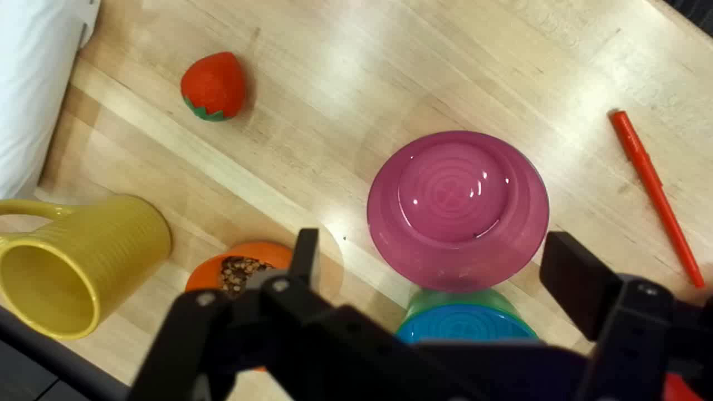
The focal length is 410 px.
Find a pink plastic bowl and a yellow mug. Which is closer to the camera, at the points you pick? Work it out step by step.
Pink plastic bowl: at (459, 208), depth ≈ 31.6 cm
Yellow mug: at (78, 263), depth ≈ 28.7 cm
Comparison: 28.7 < 31.6
Closer: yellow mug
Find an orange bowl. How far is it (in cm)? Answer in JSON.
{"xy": [273, 254], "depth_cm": 34.5}
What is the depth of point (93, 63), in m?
0.34
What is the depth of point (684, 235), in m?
0.30
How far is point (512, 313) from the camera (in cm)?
29.7
